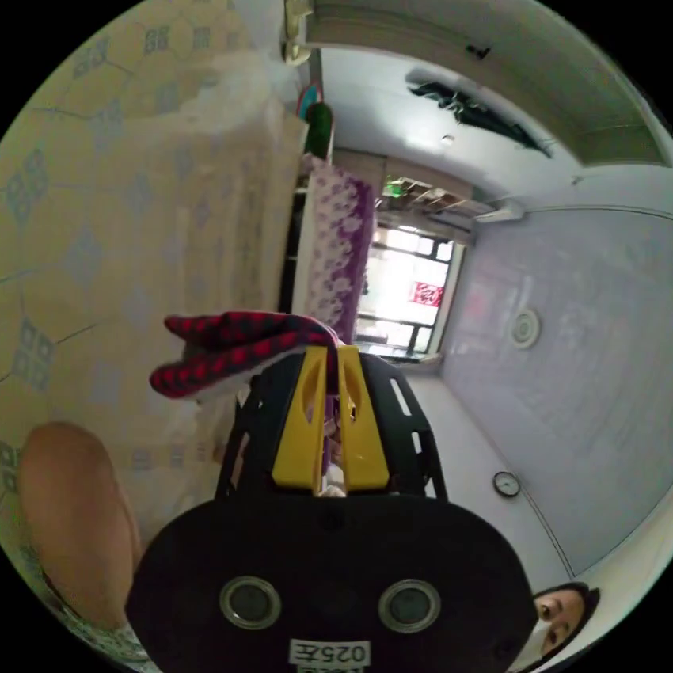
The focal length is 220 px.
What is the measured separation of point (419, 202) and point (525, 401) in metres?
3.09

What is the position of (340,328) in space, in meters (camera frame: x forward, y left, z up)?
(1.347, -0.026, 0.051)

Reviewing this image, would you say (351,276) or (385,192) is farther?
(385,192)

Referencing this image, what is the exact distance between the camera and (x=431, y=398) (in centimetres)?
336.8

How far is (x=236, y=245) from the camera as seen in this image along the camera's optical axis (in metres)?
0.81

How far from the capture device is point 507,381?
2.41 m

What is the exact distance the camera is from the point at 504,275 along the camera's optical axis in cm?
257.5

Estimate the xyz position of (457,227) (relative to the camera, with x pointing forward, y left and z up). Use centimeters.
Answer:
(316.8, -200.8, 184.3)

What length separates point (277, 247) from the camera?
3.800ft

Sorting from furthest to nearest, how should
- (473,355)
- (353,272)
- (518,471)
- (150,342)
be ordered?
(473,355) → (518,471) → (353,272) → (150,342)

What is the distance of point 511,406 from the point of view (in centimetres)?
226.9

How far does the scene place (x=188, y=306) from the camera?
0.56m

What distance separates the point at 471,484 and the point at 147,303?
309.3cm

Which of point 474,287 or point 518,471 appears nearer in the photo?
point 518,471

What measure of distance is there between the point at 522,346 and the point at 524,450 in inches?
50.60

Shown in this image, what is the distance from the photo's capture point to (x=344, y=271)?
4.083ft

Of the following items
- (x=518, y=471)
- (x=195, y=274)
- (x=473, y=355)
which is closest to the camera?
(x=195, y=274)

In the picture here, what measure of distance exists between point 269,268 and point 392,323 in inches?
118.80

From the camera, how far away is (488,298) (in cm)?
289.9

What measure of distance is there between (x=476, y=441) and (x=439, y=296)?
2426mm

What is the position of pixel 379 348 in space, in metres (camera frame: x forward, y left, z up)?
(4.044, -0.792, -0.223)

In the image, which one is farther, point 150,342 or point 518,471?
point 518,471

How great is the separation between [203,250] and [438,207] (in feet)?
11.40
